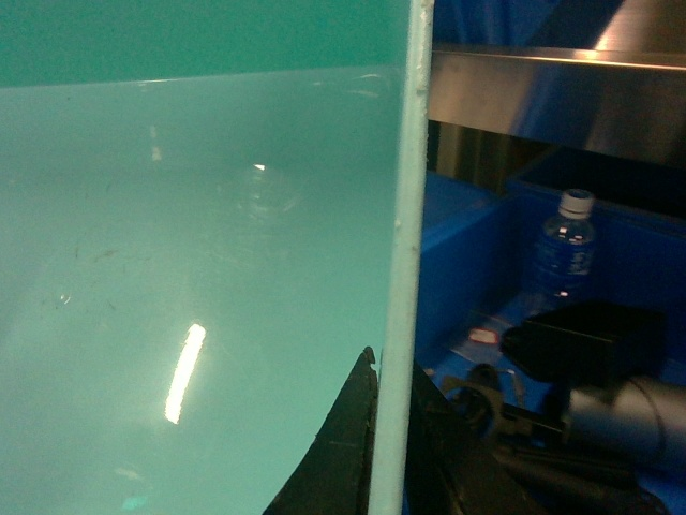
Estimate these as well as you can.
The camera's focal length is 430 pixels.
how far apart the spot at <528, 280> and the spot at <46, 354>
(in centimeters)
Around 52.6 cm.
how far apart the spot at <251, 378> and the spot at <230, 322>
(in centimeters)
Around 2.4 cm.
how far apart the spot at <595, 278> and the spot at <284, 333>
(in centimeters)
Around 47.5 cm.
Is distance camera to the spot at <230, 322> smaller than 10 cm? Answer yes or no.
No.
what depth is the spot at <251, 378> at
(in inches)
6.2 in, roughly.
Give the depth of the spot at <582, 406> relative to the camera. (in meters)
Estimated at 0.381 m.
